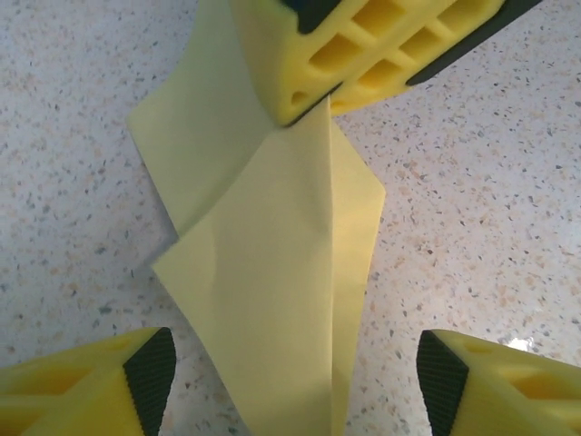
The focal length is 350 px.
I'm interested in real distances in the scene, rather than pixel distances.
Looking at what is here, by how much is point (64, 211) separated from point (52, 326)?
0.051 m

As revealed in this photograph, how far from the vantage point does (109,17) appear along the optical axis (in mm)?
213

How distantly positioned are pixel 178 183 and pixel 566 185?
0.608 feet

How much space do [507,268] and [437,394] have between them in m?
0.094

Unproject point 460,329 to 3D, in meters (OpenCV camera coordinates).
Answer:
(0.069, 0.045, 0.142)

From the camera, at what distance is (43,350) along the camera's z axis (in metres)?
0.136

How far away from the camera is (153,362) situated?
8.2 cm

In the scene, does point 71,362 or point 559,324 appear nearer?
point 71,362

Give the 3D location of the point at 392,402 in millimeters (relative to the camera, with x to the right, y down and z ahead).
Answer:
(38, 69, 130)

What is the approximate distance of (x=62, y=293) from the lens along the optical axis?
14.5cm

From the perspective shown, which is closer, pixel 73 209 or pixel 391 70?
pixel 391 70

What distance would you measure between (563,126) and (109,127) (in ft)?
0.776

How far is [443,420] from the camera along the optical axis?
0.260ft

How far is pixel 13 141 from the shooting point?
175 mm

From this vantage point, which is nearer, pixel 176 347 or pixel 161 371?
pixel 161 371

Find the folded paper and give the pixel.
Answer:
[272,300]

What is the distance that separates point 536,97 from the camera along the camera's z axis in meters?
0.192

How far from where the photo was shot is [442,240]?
157mm
